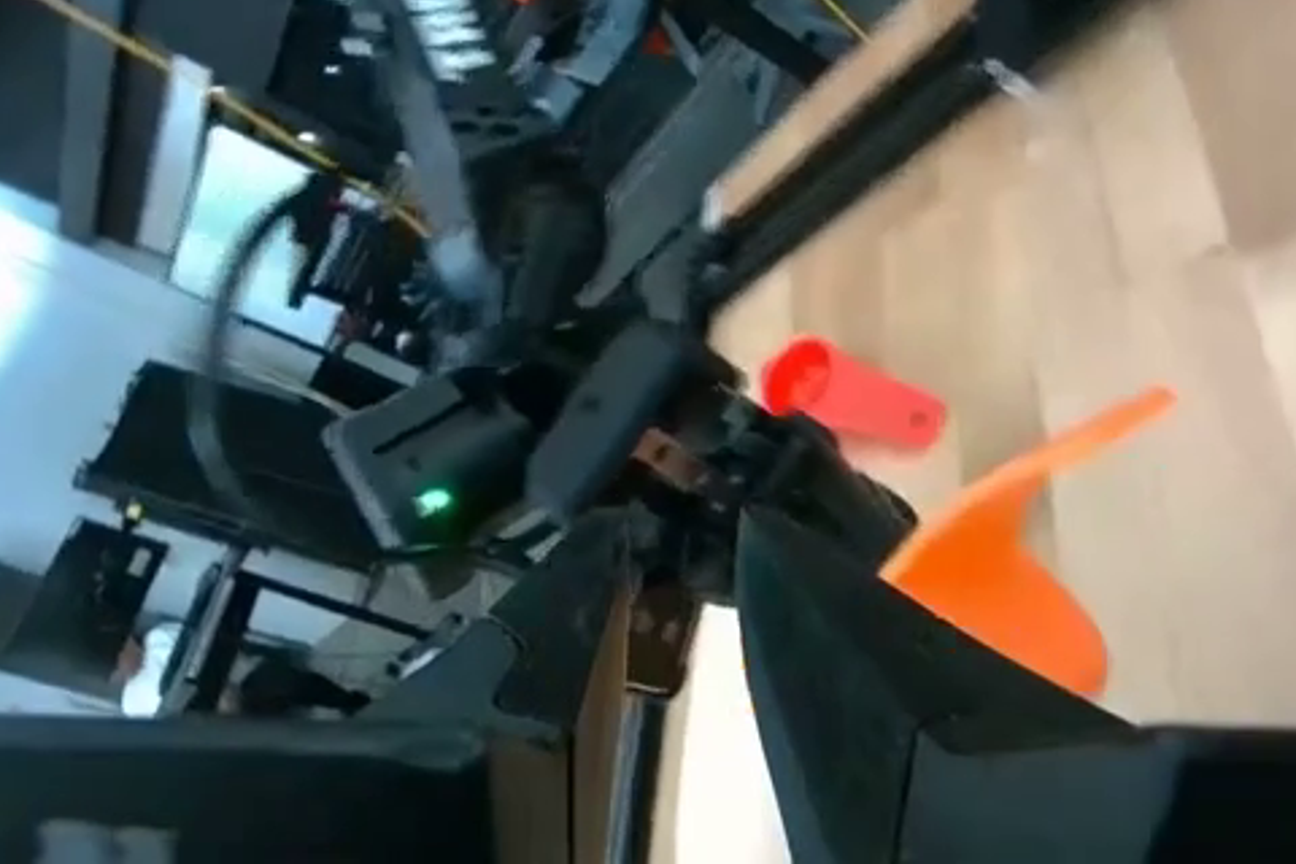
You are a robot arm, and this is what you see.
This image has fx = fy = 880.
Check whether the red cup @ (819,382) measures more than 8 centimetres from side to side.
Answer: no
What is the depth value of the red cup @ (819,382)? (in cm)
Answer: 53.0 centimetres
